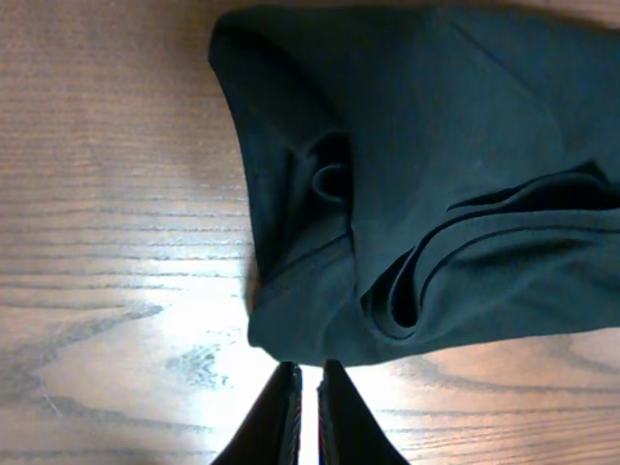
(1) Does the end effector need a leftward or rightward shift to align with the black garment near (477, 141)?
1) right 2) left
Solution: 1)
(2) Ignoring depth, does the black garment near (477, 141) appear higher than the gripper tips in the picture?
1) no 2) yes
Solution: 2)
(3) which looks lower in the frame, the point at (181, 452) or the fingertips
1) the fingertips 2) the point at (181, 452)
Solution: 2)
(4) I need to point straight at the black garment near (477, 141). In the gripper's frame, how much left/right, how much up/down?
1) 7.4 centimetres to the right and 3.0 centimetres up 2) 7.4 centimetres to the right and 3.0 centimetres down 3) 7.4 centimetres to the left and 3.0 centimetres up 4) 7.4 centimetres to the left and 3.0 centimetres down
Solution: 1)
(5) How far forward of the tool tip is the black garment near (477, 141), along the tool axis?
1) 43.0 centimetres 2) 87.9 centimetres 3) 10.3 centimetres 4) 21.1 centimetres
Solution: 3)
